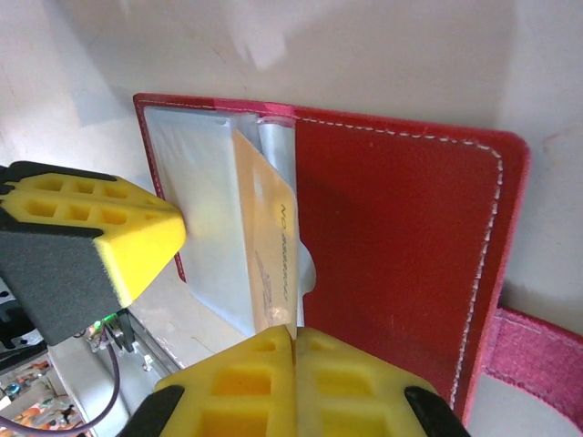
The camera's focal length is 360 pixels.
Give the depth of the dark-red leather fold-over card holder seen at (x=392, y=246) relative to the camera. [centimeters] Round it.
Looks like 9 cm.
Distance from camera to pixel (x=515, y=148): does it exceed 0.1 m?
Nope
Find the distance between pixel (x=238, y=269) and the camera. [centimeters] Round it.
That's 14 cm.
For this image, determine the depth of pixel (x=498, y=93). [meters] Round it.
Estimated at 0.07 m.
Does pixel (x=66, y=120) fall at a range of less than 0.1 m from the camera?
Nope
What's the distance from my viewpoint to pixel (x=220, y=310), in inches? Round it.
Pixel (x=220, y=310) sits about 7 in away.
